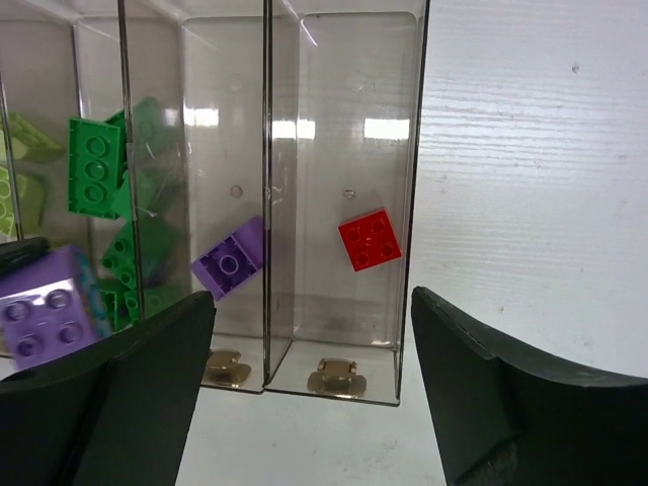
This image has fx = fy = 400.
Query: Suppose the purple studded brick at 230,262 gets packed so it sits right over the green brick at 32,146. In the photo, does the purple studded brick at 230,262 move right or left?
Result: left
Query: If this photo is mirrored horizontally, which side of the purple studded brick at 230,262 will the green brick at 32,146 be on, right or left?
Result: right
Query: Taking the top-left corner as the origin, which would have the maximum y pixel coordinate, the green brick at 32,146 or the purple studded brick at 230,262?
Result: the purple studded brick
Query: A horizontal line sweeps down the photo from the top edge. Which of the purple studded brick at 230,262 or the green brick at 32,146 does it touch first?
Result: the green brick
